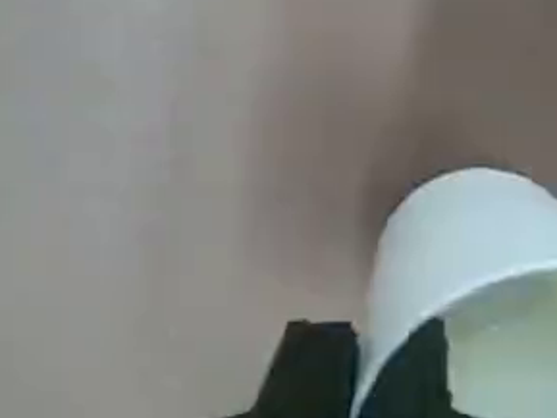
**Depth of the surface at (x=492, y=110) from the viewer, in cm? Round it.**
The camera is 20 centimetres from the surface at (x=492, y=110).

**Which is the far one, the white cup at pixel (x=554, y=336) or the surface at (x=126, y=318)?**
The surface at (x=126, y=318) is more distant.

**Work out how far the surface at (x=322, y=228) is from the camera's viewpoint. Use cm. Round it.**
The depth is 22 centimetres.

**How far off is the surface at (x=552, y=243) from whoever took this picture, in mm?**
The camera is 140 millimetres from the surface at (x=552, y=243).

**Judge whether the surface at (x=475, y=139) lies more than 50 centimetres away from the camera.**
nope

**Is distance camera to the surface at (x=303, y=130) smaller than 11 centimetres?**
nope

